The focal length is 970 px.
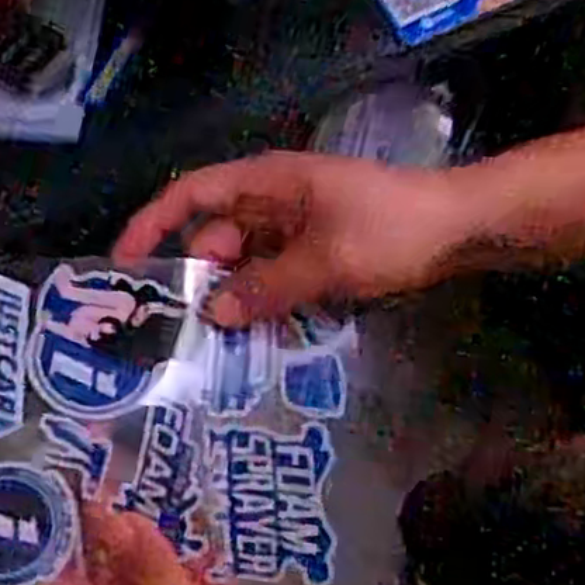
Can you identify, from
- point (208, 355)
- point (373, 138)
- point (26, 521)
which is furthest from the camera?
point (373, 138)

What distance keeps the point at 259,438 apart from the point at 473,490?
0.324ft

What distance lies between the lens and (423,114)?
2.889 ft

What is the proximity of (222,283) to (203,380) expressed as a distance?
0.145 ft

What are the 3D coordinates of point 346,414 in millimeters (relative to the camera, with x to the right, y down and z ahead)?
(23, 54, 440)

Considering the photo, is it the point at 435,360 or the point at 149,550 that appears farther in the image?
the point at 435,360

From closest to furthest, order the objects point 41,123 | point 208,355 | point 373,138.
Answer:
1. point 208,355
2. point 41,123
3. point 373,138

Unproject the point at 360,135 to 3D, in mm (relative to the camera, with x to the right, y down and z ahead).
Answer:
(60, -141, 874)

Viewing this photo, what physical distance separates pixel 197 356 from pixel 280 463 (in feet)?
0.197

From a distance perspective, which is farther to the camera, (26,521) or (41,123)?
(41,123)

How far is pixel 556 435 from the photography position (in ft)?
1.458

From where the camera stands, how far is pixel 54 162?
0.794m

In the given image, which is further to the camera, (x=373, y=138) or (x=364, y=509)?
(x=373, y=138)

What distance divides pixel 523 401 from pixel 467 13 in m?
0.469

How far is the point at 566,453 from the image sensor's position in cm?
44.4

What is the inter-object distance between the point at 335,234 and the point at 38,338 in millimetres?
139

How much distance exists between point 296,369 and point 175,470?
7.1cm

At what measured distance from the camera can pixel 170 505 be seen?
405 millimetres

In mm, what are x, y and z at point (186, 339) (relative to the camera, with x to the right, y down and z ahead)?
(-46, 21, 419)

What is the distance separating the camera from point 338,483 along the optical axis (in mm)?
438

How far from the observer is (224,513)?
0.416 m

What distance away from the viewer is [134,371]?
408 mm

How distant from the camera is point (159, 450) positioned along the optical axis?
1.331 ft
